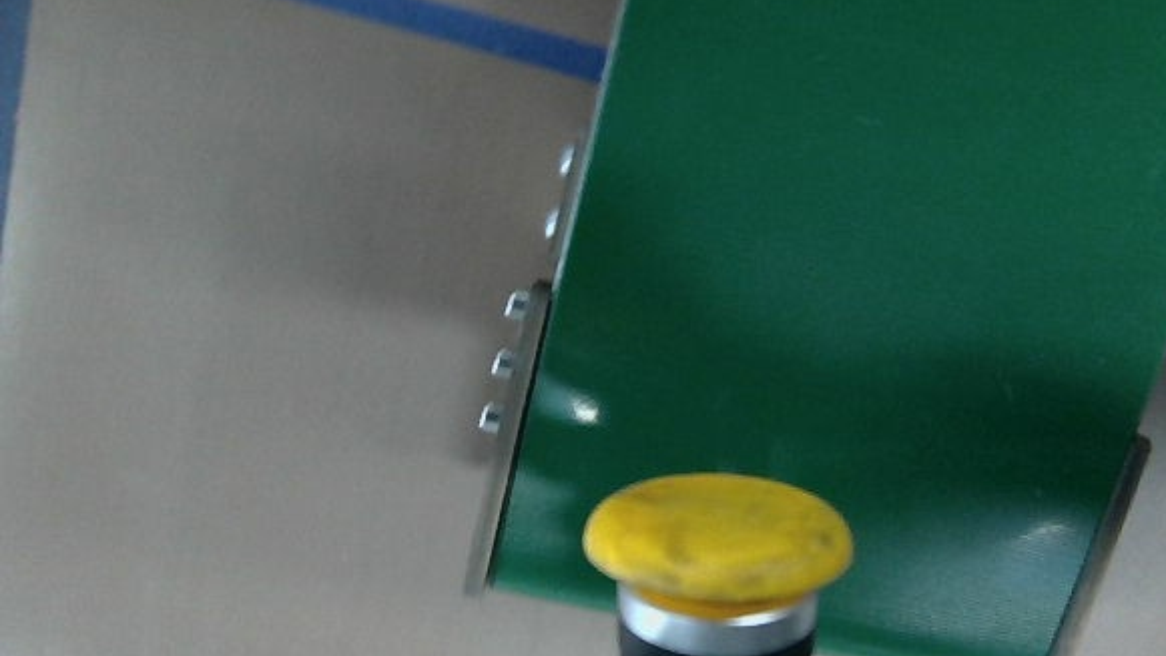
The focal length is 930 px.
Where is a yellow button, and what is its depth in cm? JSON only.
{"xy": [711, 544], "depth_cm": 14.0}
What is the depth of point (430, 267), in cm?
28.5
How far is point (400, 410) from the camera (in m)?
0.295
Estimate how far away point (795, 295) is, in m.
0.220
